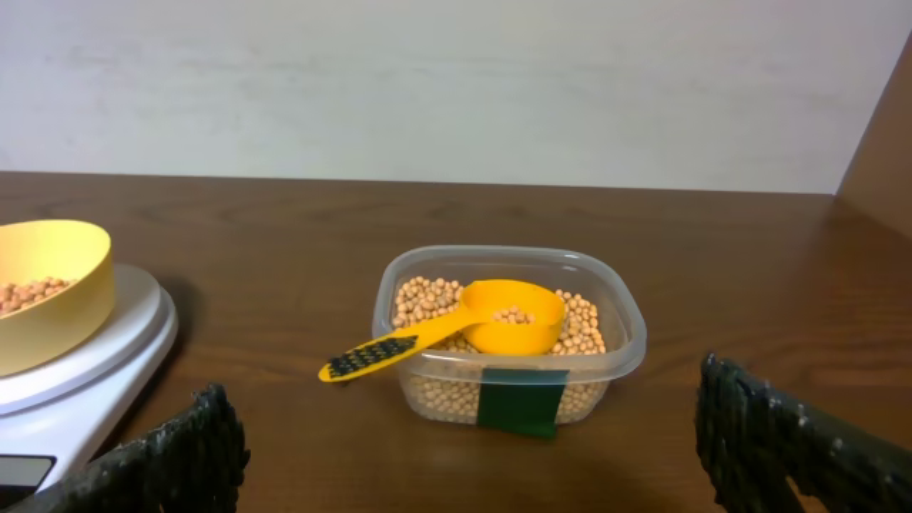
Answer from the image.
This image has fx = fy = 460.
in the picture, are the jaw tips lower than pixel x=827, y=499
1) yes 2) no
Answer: 2) no
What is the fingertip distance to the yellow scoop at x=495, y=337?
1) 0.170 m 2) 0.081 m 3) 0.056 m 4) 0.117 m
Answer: 1) 0.170 m
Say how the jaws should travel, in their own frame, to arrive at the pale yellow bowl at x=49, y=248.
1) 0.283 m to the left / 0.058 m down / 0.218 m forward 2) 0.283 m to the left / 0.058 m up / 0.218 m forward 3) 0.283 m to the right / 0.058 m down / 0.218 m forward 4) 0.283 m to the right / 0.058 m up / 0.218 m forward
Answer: 1) 0.283 m to the left / 0.058 m down / 0.218 m forward
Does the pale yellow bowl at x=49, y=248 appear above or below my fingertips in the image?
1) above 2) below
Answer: 1) above
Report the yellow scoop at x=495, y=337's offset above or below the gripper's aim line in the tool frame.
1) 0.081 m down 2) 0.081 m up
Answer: 1) 0.081 m down
